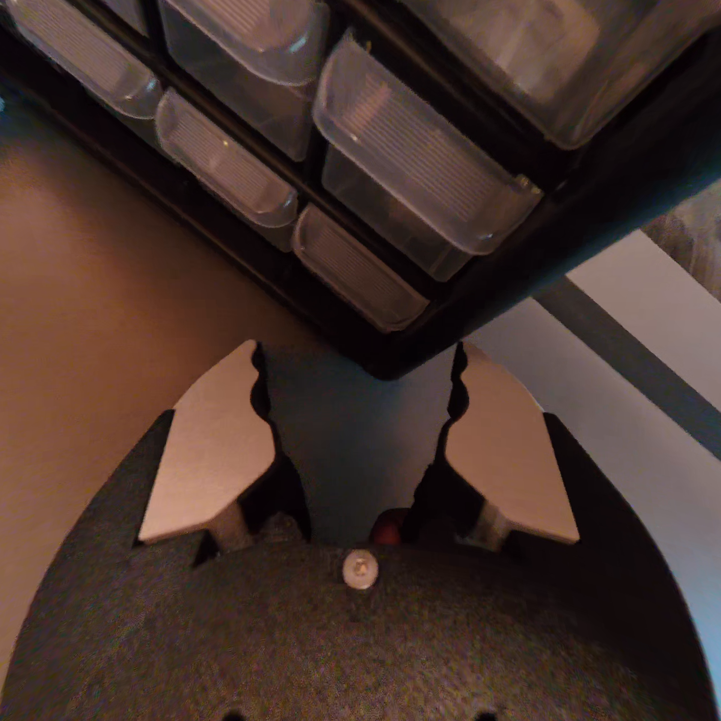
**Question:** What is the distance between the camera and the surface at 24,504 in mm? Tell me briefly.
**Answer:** Relative to the camera, the surface at 24,504 sits at a depth of 101 mm.

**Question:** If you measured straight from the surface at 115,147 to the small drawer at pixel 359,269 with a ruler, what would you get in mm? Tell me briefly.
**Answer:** Between the surface at 115,147 and the small drawer at pixel 359,269, the distance is 124 mm.

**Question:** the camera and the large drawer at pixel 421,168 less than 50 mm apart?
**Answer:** No

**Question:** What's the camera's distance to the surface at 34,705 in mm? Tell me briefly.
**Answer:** The camera sees the surface at 34,705 at a depth of 40 mm.

